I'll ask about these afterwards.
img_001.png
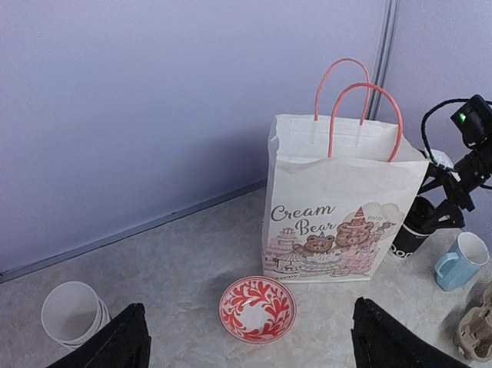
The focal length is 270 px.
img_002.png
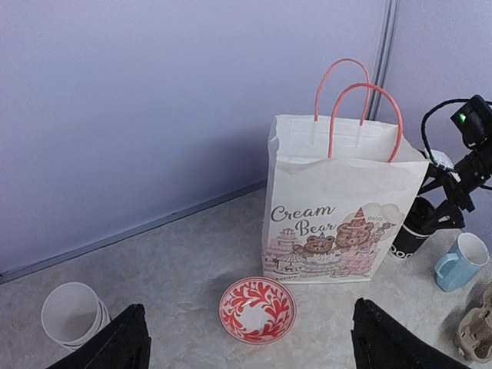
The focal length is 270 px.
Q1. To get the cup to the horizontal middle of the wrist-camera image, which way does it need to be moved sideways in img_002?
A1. right

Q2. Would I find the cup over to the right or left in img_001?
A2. left

